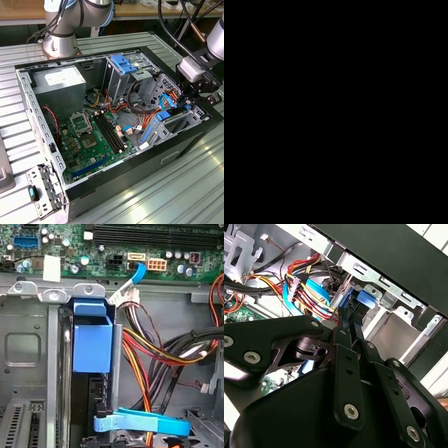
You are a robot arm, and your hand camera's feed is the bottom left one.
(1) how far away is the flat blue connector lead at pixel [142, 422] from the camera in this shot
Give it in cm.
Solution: 16.6 centimeters
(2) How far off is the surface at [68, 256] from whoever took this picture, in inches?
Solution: 11.4 inches
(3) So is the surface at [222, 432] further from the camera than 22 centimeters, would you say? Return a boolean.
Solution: True
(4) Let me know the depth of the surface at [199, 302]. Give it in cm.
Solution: 33.1 centimeters
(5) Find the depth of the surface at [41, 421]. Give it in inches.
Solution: 10.5 inches
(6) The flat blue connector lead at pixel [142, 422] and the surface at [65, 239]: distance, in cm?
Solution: 19.0 centimeters
